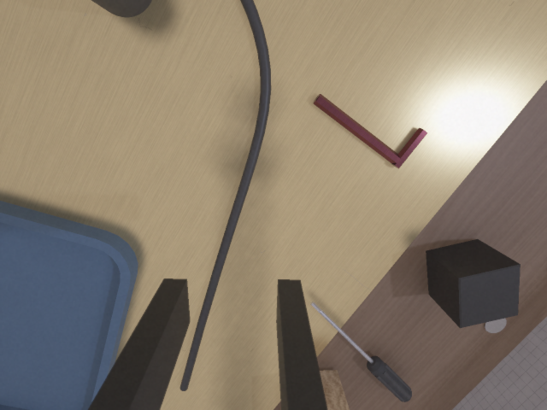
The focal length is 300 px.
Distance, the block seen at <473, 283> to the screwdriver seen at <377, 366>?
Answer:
11.0cm.
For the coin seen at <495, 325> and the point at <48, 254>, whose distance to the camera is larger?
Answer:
The coin seen at <495, 325>.
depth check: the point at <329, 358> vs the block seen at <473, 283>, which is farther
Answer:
The point at <329, 358>.
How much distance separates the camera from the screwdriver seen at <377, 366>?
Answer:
25.4cm.
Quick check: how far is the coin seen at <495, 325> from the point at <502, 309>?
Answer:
7.5cm.
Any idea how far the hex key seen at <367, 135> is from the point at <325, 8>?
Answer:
8.1cm.
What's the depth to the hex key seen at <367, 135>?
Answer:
20.0cm.
